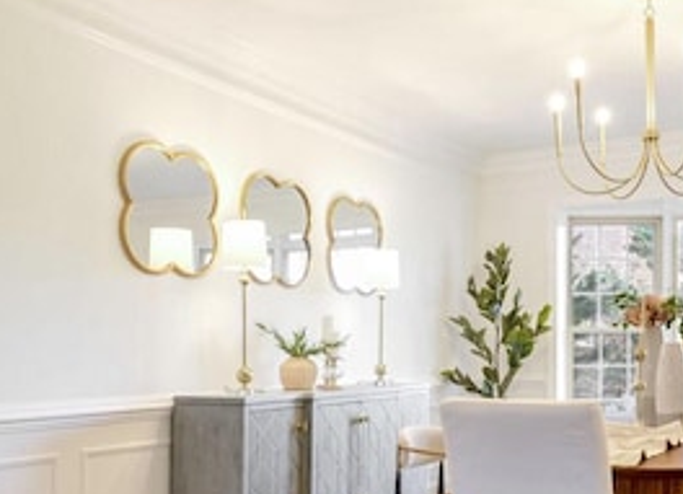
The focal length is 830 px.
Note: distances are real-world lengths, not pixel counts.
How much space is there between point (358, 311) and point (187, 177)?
1454 millimetres

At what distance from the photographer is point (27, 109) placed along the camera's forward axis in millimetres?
3501

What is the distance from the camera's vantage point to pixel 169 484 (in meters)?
3.78

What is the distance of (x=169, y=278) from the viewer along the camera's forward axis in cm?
396

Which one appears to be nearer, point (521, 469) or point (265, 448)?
point (521, 469)

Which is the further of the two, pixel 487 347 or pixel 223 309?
pixel 487 347

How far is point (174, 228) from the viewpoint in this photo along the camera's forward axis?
396cm

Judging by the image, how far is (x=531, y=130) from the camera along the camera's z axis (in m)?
5.60

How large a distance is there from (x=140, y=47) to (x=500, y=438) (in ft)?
8.64

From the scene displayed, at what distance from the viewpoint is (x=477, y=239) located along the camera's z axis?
631 centimetres

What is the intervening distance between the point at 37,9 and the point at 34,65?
0.21 meters

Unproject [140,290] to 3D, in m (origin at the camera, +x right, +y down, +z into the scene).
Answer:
(-0.82, 0.21, 3.83)

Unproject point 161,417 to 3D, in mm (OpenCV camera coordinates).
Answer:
(-763, 761, 3804)

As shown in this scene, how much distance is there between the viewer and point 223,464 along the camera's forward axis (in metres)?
3.62

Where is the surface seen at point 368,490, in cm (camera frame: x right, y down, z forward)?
(13, 124, 419)

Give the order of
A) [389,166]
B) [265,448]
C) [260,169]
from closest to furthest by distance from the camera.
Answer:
[265,448] < [260,169] < [389,166]

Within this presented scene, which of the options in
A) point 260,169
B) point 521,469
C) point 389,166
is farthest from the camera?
point 389,166

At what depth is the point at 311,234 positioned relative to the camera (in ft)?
15.8

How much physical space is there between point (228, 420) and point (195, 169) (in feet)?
3.87

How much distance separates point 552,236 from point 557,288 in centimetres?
38

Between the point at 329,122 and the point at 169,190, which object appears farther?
the point at 329,122

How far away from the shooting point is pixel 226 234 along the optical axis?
12.8 ft

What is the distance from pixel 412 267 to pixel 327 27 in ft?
6.44
